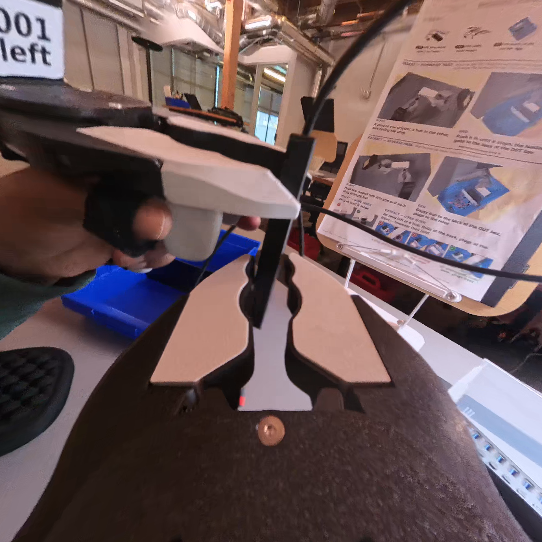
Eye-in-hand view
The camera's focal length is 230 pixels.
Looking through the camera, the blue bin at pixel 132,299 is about 16.9 in away.
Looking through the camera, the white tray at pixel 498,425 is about 13.8 in away.
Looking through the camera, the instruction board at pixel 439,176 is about 14.5 in away.
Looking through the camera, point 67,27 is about 159.9 in away.
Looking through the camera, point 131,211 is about 3.8 in away.
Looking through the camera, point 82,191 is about 4.3 in away.
